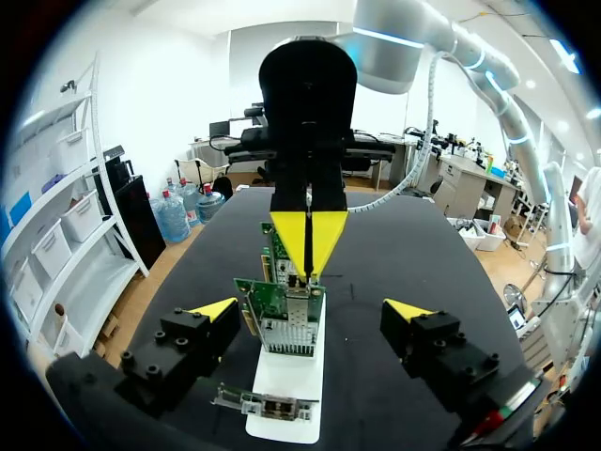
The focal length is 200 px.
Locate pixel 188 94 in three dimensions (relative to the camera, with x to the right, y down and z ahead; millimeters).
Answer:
(-1626, -1811, 1803)

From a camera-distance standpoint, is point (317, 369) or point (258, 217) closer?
point (317, 369)

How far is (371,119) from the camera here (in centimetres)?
238.4

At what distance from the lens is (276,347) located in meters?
0.185

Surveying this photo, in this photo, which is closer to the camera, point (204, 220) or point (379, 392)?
point (379, 392)

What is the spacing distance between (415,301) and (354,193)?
417 mm

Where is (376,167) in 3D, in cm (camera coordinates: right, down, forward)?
(94.0, -87.6, 259.0)

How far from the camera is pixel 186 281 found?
306mm

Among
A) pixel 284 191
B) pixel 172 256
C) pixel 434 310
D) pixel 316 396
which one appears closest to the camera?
pixel 284 191

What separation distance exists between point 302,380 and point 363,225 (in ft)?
1.224

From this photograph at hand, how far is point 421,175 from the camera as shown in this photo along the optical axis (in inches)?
80.69

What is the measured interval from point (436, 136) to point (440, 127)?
3.348ft

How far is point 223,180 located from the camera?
188.0 centimetres

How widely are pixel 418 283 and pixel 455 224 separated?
1.774m

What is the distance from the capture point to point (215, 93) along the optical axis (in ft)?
7.592

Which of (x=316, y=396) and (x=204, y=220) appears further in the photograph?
(x=204, y=220)

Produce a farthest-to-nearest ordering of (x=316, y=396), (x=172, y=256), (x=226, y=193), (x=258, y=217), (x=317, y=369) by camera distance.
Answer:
(x=226, y=193), (x=172, y=256), (x=258, y=217), (x=317, y=369), (x=316, y=396)

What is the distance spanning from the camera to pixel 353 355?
0.216 meters

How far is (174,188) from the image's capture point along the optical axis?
5.364ft

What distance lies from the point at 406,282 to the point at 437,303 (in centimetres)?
7.3

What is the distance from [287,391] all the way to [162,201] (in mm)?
1829

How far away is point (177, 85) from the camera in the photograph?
1.532 meters

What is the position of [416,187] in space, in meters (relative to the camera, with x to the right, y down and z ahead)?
(1.335, -0.527, 2.174)
